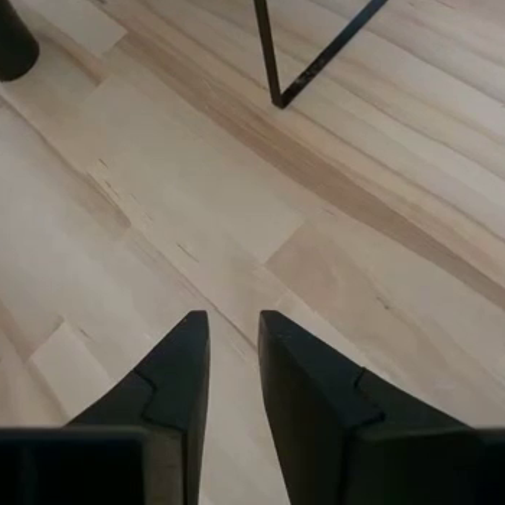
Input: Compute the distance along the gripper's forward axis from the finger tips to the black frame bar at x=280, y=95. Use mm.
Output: 322mm
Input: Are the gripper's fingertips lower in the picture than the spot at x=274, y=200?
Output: yes
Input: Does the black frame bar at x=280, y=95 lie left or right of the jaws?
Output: right
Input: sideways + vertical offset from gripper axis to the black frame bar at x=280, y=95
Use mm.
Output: 59mm right; 37mm up
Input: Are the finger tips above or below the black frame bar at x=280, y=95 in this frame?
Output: below
